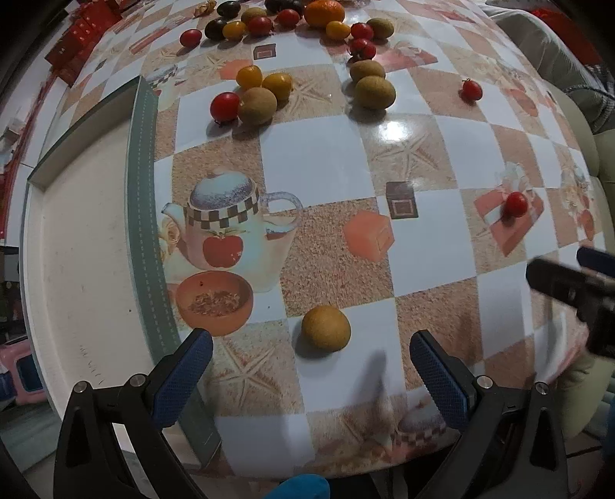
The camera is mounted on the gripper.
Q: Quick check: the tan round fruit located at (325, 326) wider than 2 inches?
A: No.
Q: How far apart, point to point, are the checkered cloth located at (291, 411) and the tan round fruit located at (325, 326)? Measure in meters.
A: 0.069 meters.
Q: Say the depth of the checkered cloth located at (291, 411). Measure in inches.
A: 5.2 inches.
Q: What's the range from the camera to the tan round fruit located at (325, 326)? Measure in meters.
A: 0.115 meters.
